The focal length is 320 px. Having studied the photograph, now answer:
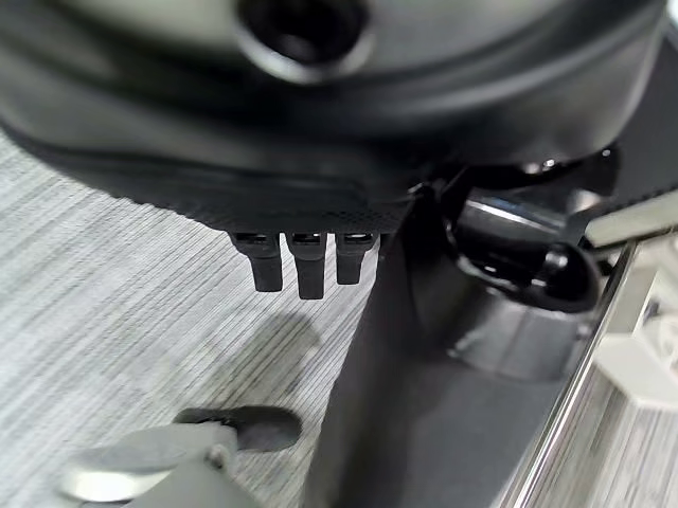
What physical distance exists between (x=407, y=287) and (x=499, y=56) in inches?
1.50

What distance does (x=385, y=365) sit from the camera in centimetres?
6.7

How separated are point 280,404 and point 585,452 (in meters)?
0.730

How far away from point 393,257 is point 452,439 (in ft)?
0.123

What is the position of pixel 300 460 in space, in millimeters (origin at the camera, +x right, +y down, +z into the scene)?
(-95, 332, 557)

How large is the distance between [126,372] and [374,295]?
1.861 ft

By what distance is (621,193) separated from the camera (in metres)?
0.551

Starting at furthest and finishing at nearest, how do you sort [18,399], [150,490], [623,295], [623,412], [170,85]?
[623,412]
[623,295]
[18,399]
[150,490]
[170,85]

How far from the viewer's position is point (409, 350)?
0.203ft

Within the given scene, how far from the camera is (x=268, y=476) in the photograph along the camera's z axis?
53.6 centimetres

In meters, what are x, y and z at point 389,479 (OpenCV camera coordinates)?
(0.008, 0.047, 0.072)

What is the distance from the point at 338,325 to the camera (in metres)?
0.616

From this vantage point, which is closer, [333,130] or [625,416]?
[333,130]

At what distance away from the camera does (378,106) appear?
0.045 meters

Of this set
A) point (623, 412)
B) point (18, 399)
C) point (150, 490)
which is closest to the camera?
point (150, 490)

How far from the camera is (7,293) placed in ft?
1.495

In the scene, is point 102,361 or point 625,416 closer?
point 102,361

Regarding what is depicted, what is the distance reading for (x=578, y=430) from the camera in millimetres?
762

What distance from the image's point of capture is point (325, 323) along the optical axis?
609 millimetres

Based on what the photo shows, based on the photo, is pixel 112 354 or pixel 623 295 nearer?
pixel 112 354

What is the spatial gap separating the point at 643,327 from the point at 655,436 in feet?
1.330

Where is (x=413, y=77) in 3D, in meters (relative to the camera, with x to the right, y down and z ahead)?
(0.008, -0.026, 0.043)

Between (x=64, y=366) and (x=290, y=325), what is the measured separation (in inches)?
13.05
